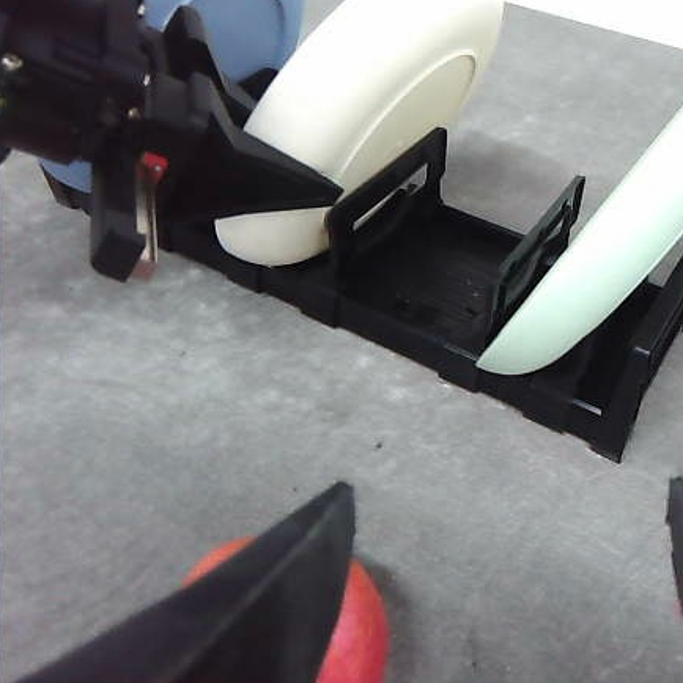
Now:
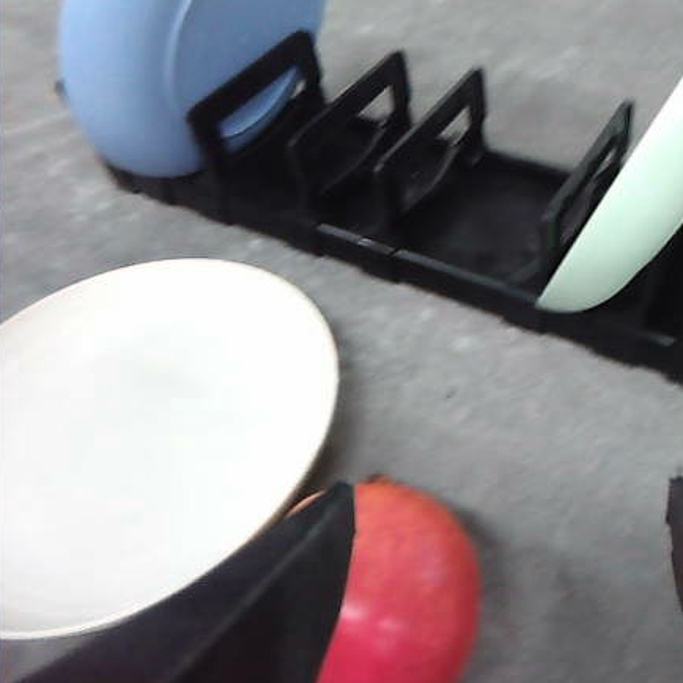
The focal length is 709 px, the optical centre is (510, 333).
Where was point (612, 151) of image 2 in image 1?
[562, 221]
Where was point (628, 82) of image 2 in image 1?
[581, 155]
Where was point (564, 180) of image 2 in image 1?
[515, 243]
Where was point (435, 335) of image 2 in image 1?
[369, 384]
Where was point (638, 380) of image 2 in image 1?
[563, 447]
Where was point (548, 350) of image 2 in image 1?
[480, 409]
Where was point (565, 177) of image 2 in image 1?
[517, 240]
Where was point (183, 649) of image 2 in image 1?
on the gripper
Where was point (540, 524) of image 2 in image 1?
[455, 586]
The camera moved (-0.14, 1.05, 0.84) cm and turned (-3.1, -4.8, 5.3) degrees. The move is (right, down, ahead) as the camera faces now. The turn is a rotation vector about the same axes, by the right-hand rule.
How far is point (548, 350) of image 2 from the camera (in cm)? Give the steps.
Match in image 1: (480, 409)
Lens distortion: small
With the camera's turn undone = (480, 409) rotated by (3.1, 4.8, -5.3) degrees = (545, 370)
Parallax in y = 370 − 350 = 20 px
Pixels from centre = 370 − 333 = 37 px
Depth = (focal length × move down − pixels from centre × move ahead) / parallax = (709 × 1.05 − 37 × 0.84) / 20 = (744.45 − 31.08) / 20 = 713.37 / 20 = 35.7 cm
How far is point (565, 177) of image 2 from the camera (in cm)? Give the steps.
Match in image 1: (517, 240)
Lens distortion: small
With the camera's turn undone = (517, 240) rotated by (3.1, 4.8, -5.3) degrees = (566, 197)
Parallax in y = 197 − 177 = 20 px
Pixels from centre = 197 − 333 = -136 px
Depth = (focal length × move down − pixels from centre × move ahead) / parallax = (709 × 1.05 − (-136) × 0.84) / 20 = (744.45 − (-114.24)) / 20 = 858.69 / 20 = 42.9 cm
